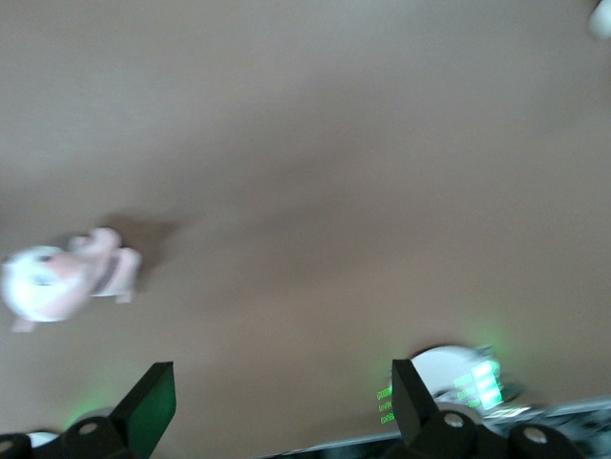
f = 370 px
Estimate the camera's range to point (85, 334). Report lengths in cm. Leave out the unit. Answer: 77.9
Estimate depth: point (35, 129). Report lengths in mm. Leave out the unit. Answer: 567
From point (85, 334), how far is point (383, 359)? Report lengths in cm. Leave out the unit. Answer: 62.4
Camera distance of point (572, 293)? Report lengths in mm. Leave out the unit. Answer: 608
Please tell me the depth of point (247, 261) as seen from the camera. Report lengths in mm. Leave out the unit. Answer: 645
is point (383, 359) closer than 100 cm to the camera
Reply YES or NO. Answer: YES
